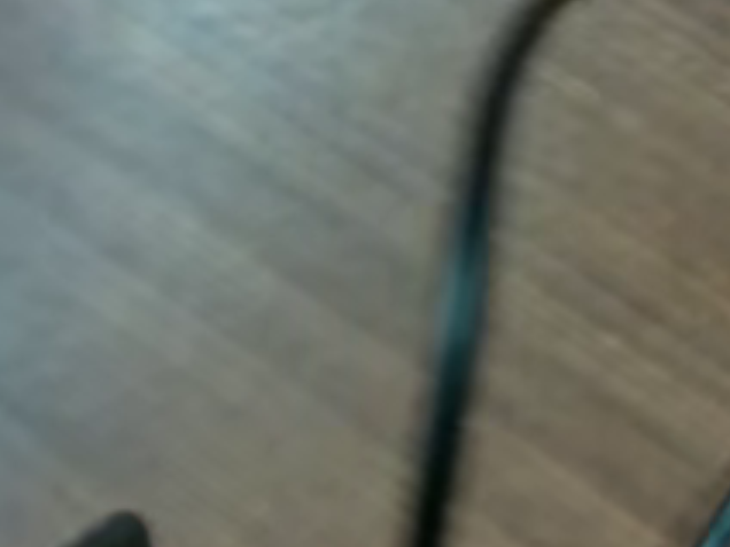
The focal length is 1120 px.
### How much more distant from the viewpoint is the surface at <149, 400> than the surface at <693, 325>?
2.4 cm.

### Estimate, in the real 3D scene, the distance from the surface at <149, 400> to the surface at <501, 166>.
6.6 cm.

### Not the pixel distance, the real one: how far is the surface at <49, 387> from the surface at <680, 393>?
9.8 cm.

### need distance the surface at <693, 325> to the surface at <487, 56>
4.9 cm.

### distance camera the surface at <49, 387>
18.4 cm.

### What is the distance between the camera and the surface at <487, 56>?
16.1 cm.

